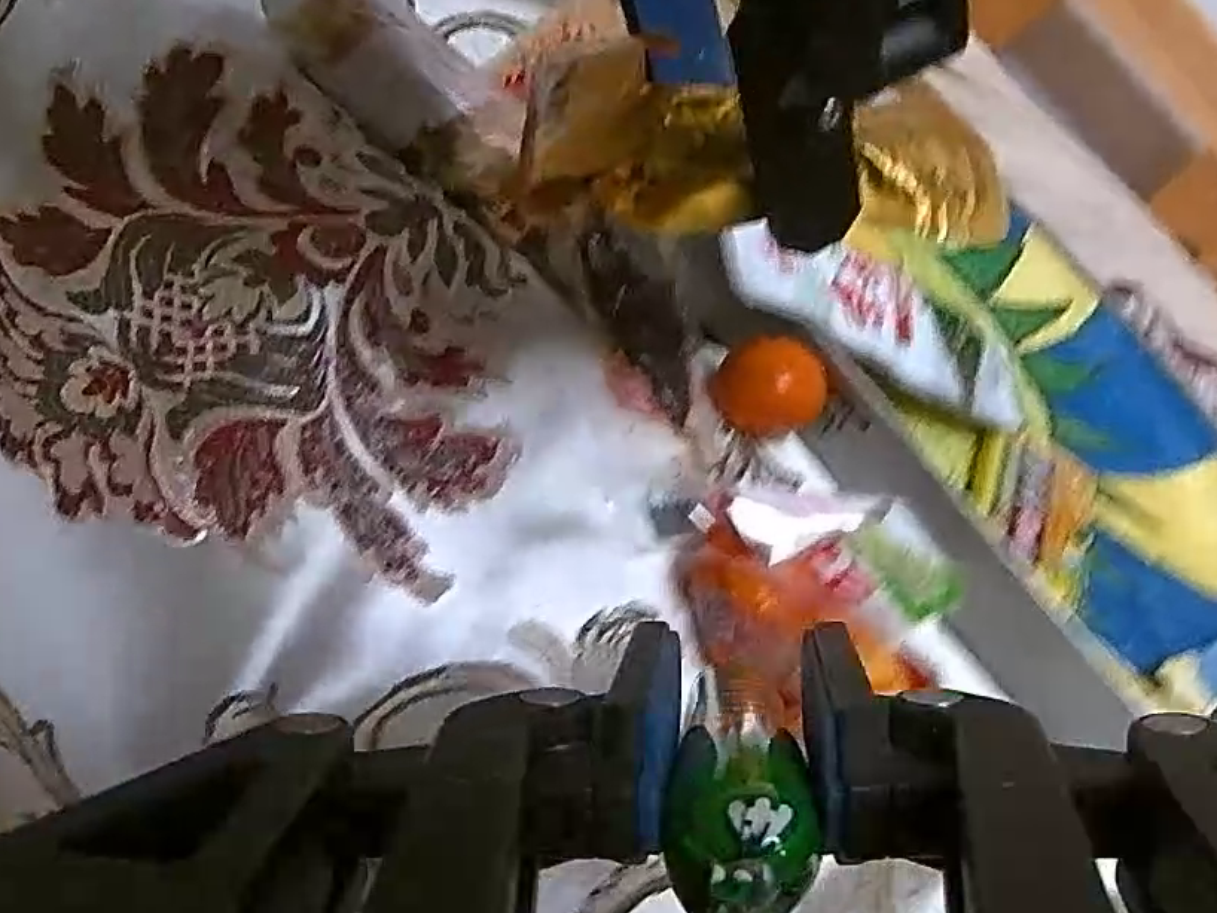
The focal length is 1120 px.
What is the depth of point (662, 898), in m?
0.220
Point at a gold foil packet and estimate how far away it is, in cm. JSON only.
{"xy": [668, 144], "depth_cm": 19.7}
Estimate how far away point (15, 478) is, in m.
0.184
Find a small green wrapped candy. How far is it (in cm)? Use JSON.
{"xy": [744, 833], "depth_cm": 10.4}
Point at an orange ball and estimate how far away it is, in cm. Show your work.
Position in the image: (774, 387)
Opposite edges: (720, 414), (822, 359)
Apparent size = sqrt((822 - 720)**2 + (414 - 359)**2) = 116 px
Real size ~ 3.5 cm
Depth = focal length * real size / apparent size = 1120 * 3.5 / 116 = 33.8 cm
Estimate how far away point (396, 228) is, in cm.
29.6
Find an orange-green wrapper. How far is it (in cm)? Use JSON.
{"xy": [819, 561], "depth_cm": 29.3}
